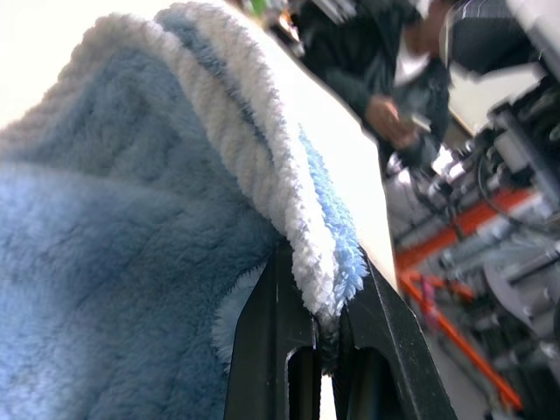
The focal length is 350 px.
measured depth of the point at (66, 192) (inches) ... 3
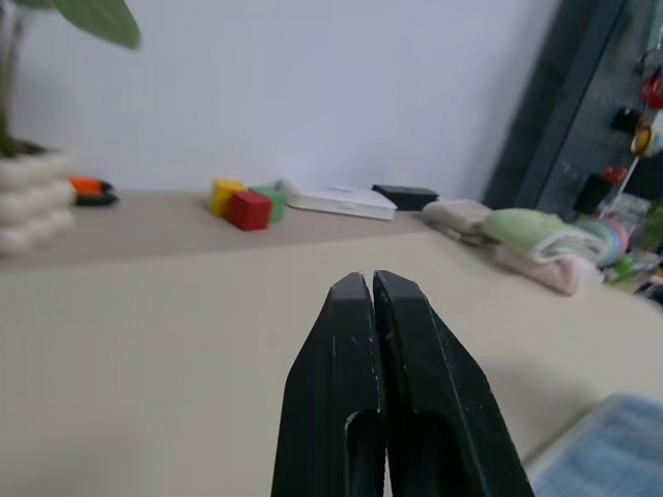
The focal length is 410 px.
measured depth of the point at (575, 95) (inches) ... 40
